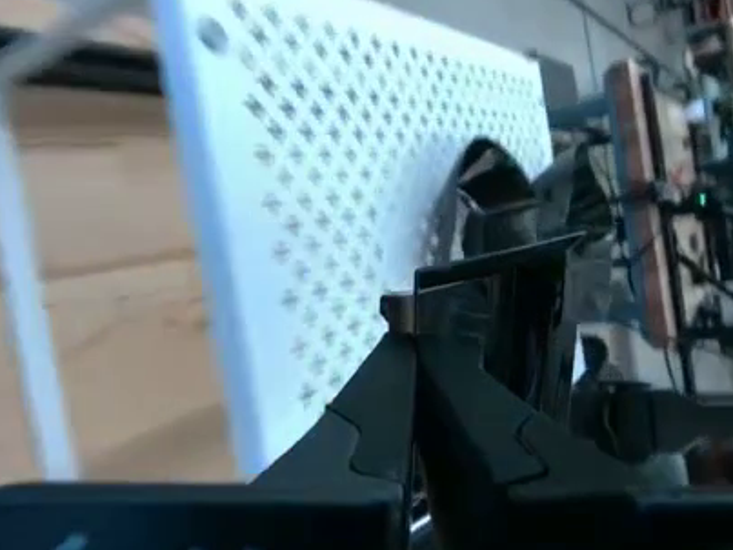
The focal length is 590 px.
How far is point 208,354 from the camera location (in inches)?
13.44

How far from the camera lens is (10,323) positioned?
0.840 ft

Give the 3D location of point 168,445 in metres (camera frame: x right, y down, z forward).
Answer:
(-0.106, 0.091, 0.317)

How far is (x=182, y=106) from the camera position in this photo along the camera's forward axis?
15.8 cm

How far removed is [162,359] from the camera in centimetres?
31.6

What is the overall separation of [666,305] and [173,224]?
1456 millimetres

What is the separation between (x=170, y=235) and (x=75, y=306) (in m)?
0.07

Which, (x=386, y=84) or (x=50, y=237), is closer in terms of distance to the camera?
(x=386, y=84)

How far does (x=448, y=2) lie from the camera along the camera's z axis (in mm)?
2015

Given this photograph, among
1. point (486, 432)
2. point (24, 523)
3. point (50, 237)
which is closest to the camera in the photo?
point (24, 523)

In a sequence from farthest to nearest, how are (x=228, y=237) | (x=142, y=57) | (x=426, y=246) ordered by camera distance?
1. (x=142, y=57)
2. (x=426, y=246)
3. (x=228, y=237)

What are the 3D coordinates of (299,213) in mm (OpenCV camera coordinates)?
(-21, -19, 186)

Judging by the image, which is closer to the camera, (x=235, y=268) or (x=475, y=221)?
(x=235, y=268)

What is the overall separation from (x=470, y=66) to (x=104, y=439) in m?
0.25

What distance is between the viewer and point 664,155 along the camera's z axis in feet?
5.09

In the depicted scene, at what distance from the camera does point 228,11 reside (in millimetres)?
164

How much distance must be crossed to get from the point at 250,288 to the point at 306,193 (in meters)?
0.04

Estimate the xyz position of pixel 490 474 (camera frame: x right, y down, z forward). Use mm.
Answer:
(13, 21, 63)

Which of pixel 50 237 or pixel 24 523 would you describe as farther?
pixel 50 237

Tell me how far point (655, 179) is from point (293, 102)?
5.134 ft

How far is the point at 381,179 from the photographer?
0.732 feet

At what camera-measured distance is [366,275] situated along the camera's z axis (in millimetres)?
212

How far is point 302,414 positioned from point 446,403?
0.364ft
